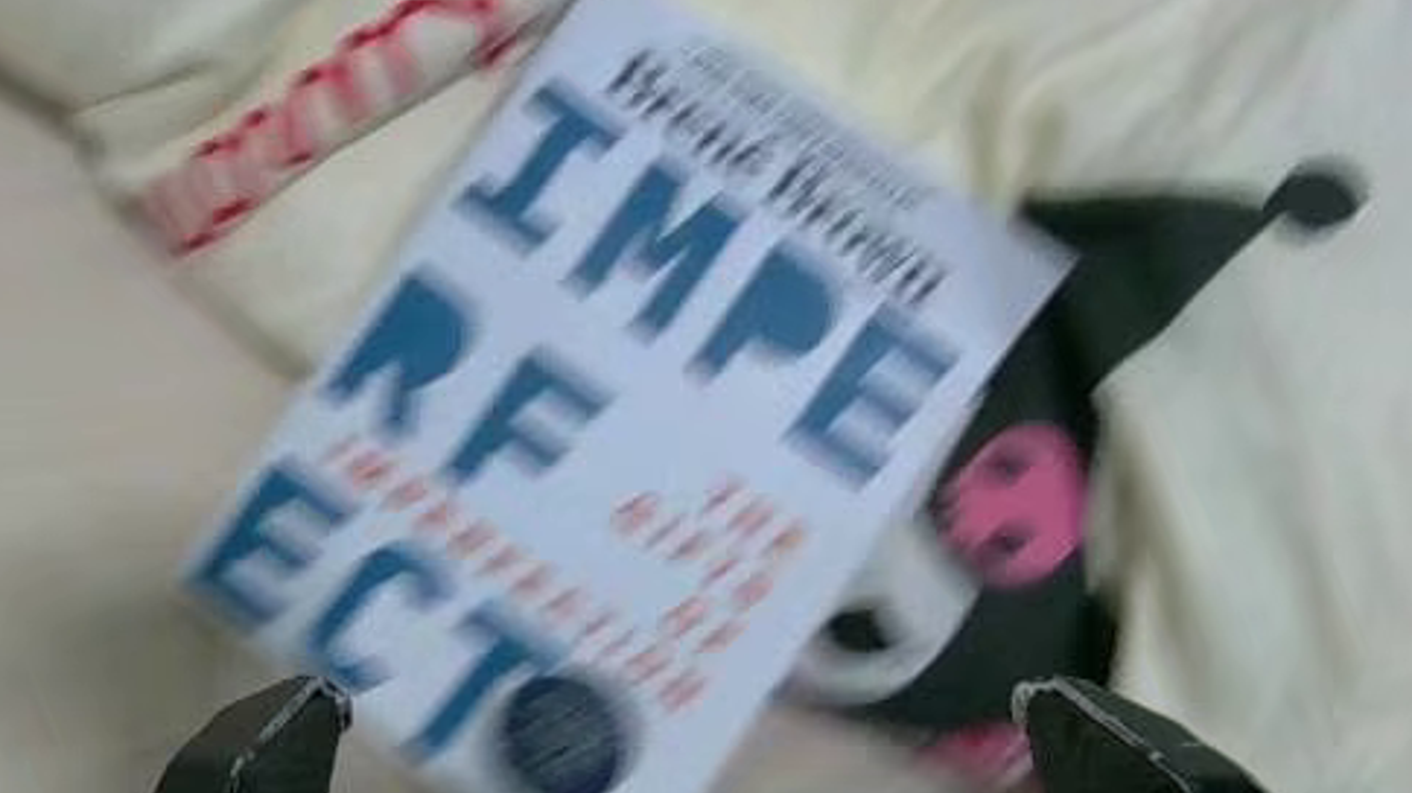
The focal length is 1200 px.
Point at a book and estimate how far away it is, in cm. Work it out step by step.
Location: (631, 415)
Edge pixels: (401, 752), (837, 121)
Apparent size = √((837 − 401)² + (752 − 121)²) = 767 px
Actual size ≈ 19.4 cm
Depth = focal length × actual size / apparent size = 1200 × 19.4 / 767 = 30.4 cm
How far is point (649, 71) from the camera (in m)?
0.304
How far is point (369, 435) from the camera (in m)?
0.302
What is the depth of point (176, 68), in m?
0.288
